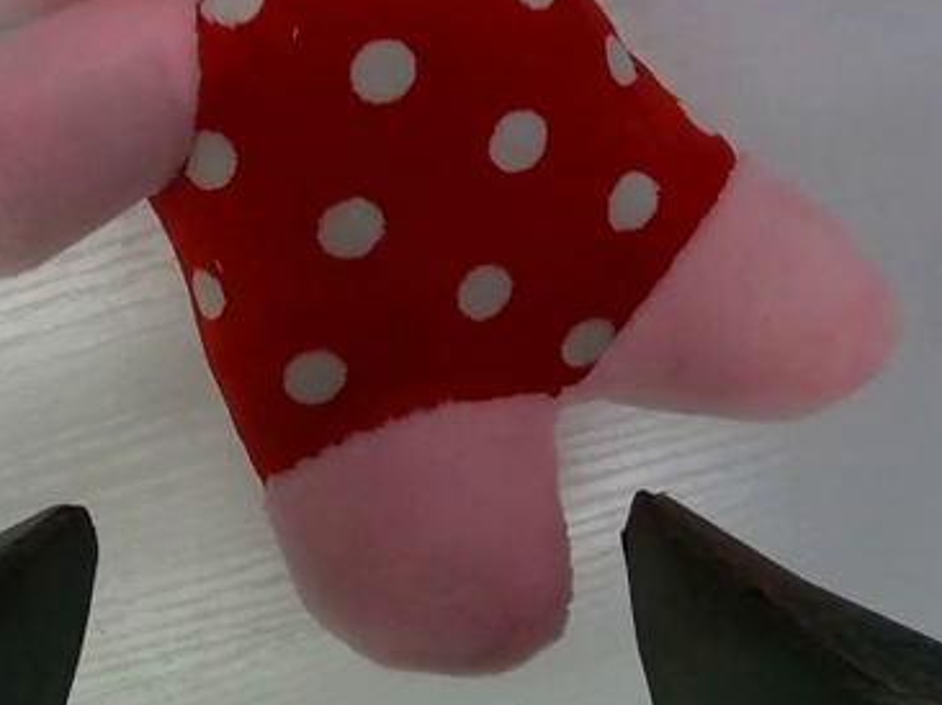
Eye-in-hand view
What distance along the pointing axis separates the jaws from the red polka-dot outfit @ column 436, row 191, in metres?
0.021m

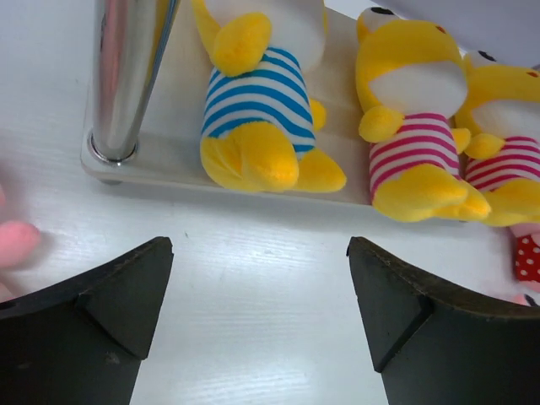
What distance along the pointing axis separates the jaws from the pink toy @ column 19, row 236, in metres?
0.029m

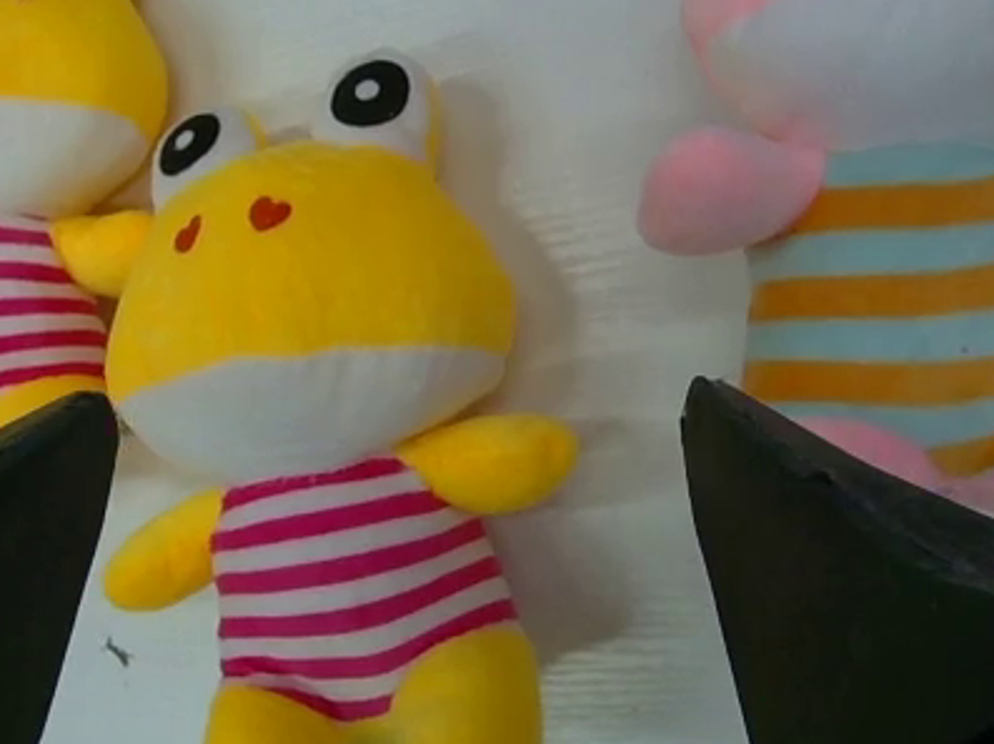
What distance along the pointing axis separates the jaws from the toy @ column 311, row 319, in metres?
0.067m

